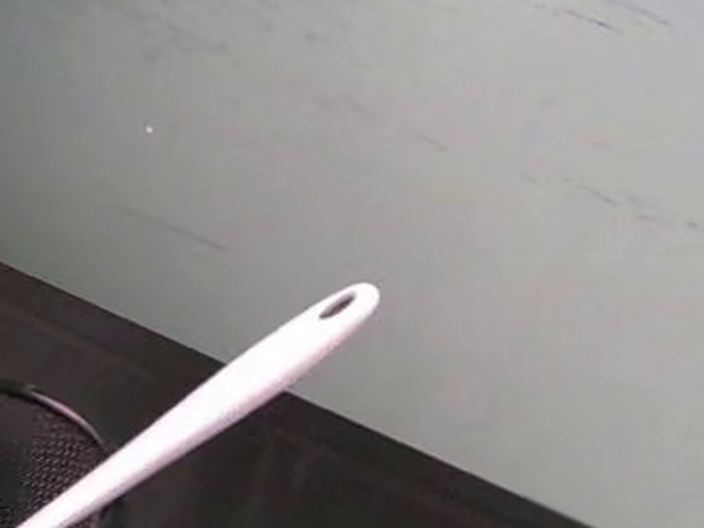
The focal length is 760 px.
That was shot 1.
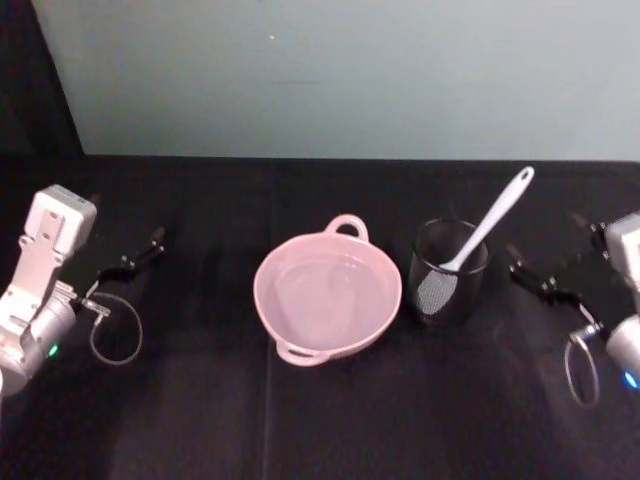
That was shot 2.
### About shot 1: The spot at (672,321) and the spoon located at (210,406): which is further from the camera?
The spot at (672,321).

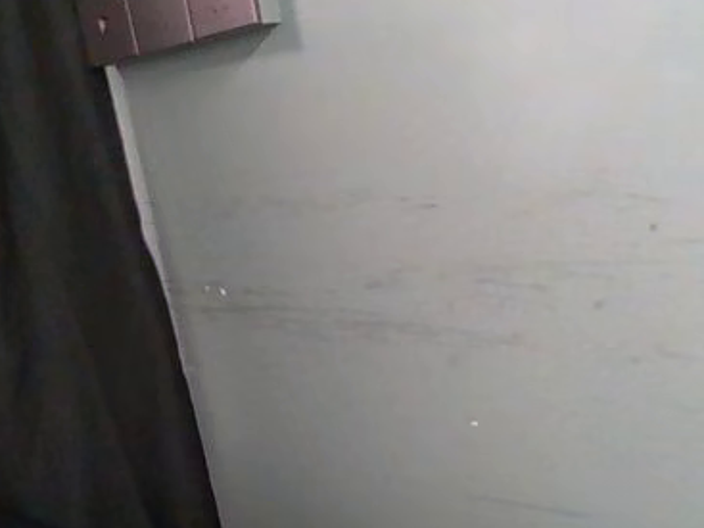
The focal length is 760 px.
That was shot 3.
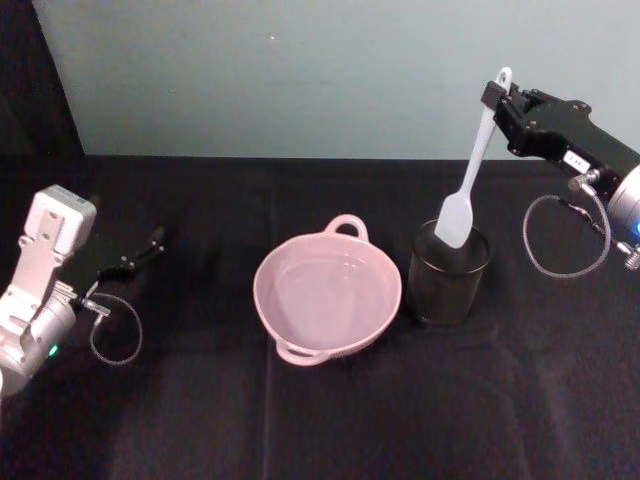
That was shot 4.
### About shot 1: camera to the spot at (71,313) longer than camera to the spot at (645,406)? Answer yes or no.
No.

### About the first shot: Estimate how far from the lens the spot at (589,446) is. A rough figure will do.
~773 millimetres.

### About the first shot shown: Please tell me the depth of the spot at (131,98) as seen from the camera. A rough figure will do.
~761 millimetres.

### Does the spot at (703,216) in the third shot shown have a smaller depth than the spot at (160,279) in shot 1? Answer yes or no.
Yes.

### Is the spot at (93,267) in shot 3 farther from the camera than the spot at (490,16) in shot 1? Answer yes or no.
Yes.

